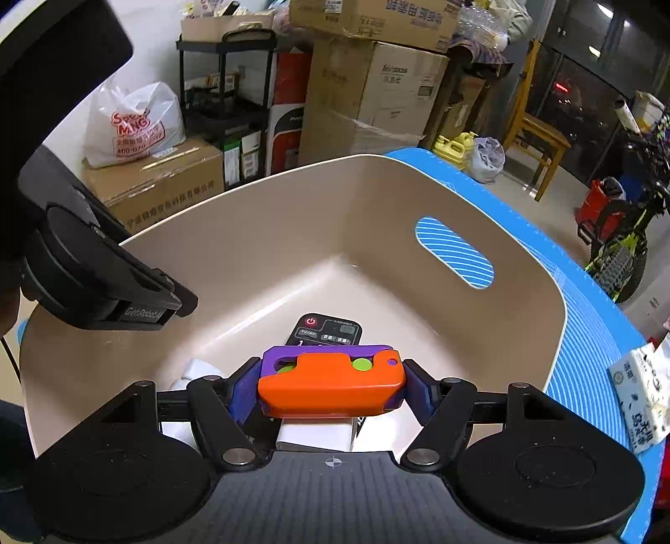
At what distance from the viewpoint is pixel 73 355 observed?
12.8 cm

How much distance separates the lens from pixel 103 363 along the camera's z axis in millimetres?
154

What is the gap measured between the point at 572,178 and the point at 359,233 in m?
3.055

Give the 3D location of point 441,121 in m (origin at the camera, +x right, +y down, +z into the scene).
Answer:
(0.486, -0.786, 1.213)

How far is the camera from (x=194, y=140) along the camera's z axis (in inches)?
34.73

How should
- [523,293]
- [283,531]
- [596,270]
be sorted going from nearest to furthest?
[283,531] < [523,293] < [596,270]

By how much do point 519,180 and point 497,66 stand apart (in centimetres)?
90.9

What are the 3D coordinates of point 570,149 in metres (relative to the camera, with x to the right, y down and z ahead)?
(2.197, -1.351, 2.064)

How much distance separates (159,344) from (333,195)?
0.180m

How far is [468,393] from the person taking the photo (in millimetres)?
86

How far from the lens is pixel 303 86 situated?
2.934 ft

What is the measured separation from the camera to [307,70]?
2.777ft

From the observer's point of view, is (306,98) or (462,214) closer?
(462,214)

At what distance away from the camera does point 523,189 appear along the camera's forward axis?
1659mm

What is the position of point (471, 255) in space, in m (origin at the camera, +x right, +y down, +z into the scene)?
(0.176, -0.051, 0.375)

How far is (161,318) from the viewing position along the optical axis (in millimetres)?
126

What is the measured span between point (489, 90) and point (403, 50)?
100.3 cm

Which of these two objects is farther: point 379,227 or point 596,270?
point 596,270

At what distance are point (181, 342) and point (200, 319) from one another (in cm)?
2.4

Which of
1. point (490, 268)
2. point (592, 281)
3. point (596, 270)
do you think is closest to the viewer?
point (490, 268)

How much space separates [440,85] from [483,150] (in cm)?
65.4

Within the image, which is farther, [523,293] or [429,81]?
[429,81]

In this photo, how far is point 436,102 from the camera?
100.2 centimetres
